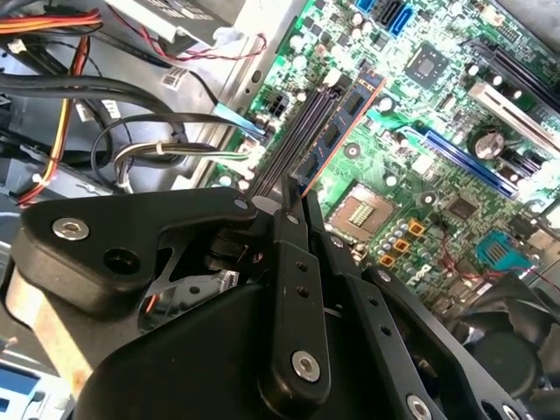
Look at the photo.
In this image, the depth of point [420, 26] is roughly 215 millimetres.
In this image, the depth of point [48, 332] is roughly 64 millimetres.
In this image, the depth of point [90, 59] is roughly 217 millimetres.
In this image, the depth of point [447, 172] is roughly 263 millimetres.
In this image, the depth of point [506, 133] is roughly 248 millimetres.
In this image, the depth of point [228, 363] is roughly 64 millimetres.
